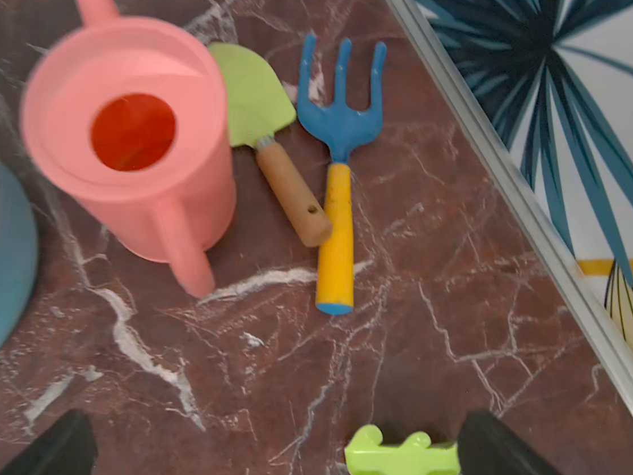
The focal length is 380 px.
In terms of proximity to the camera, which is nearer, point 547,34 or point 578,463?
point 578,463

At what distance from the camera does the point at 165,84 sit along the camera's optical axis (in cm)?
17.5

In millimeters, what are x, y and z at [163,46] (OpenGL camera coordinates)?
(-76, 89, -177)

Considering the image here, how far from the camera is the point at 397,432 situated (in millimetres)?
268

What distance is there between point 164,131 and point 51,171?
0.055 meters

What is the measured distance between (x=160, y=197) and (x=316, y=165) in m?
0.164

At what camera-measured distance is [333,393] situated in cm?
26.7

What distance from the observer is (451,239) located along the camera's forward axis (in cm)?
31.2

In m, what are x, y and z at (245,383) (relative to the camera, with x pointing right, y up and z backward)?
(-0.049, -0.090, -0.258)

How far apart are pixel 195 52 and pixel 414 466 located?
26.2 cm

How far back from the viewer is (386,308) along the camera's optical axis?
289 mm

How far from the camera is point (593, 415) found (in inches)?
11.57

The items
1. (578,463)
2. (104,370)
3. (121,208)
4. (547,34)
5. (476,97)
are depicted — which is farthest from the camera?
(476,97)

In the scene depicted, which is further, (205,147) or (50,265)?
(50,265)

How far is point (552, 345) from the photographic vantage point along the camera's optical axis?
302mm

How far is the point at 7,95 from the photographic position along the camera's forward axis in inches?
10.99

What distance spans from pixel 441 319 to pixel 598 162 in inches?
6.88

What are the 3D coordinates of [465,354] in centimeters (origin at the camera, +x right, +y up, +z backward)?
(10.3, -7.6, -29.0)

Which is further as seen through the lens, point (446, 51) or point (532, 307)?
point (446, 51)

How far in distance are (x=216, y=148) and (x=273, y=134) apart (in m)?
0.139

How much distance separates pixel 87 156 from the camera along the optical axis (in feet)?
0.523

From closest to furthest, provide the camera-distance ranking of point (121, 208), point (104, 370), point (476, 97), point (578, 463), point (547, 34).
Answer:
point (121, 208)
point (104, 370)
point (578, 463)
point (547, 34)
point (476, 97)

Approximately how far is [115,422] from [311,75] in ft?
0.947
